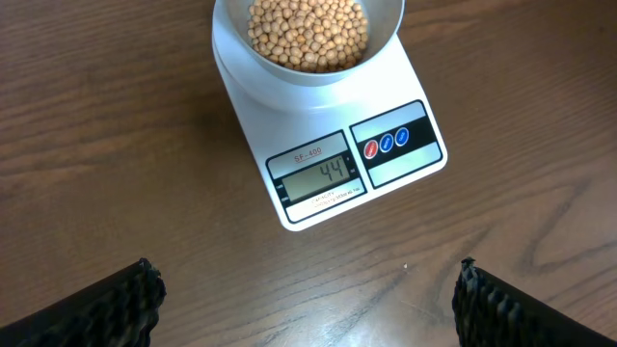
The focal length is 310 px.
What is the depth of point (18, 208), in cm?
24.3
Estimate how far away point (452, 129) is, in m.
0.286
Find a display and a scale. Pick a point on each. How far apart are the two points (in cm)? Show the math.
Display: at (326, 173), depth ≈ 25.1 cm
Scale: at (343, 136), depth ≈ 25.4 cm
Offset across the image ≈ 3.4 cm
Depth offset = 25.4 - 25.1 = 0.3 cm
Total distance = √(offset across the image² + depth offset²) = √(3.4² + 0.3²) = 3.4 cm
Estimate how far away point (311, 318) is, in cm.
25.2
